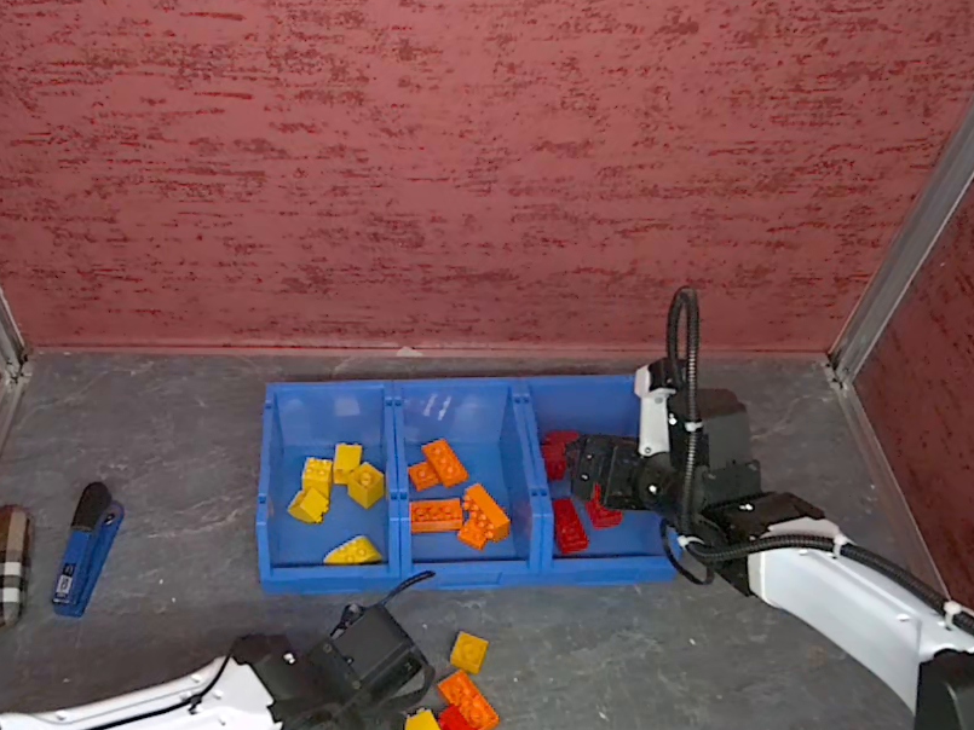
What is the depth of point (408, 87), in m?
0.953
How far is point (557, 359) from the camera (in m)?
1.239
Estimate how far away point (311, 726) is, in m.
0.597
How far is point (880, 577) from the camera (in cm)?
56.8
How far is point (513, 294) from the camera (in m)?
1.185
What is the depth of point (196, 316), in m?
1.228
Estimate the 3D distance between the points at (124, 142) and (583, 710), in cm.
81.6
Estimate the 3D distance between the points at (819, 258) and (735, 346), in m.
0.174
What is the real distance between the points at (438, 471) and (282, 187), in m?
0.395
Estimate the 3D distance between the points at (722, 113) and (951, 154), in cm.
27.3
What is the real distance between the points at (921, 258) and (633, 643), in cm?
62.0
